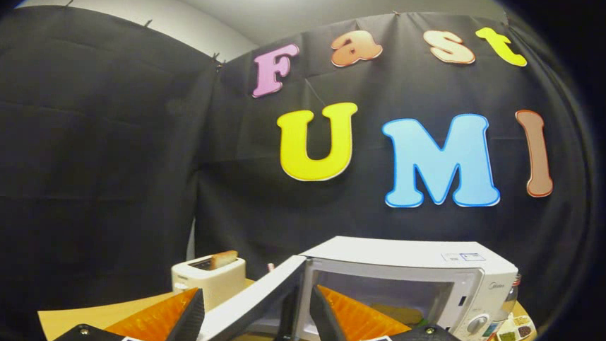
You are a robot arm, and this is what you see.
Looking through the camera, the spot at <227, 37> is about 75 in away.
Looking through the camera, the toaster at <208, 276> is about 17 in away.
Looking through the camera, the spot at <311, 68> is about 35 in away.
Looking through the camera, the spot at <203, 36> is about 65 in away.
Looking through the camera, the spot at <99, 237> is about 24 in away.
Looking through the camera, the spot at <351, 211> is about 27 in away.
